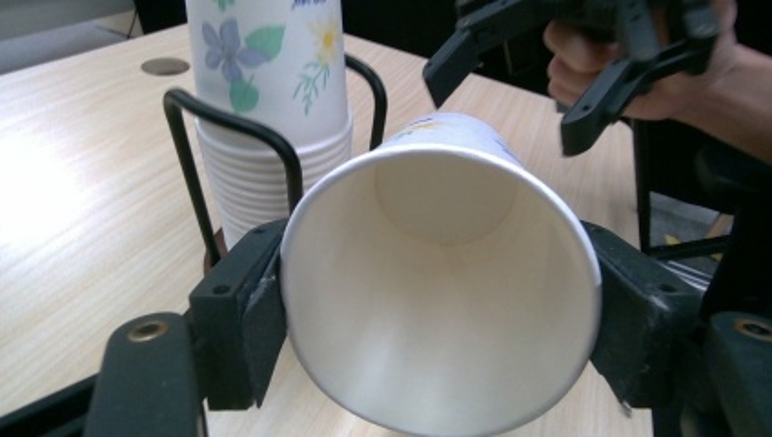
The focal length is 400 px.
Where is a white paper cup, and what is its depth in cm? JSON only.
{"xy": [441, 275], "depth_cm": 13.2}
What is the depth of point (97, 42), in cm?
156.9
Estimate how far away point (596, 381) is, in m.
0.231
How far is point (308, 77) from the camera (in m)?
0.153
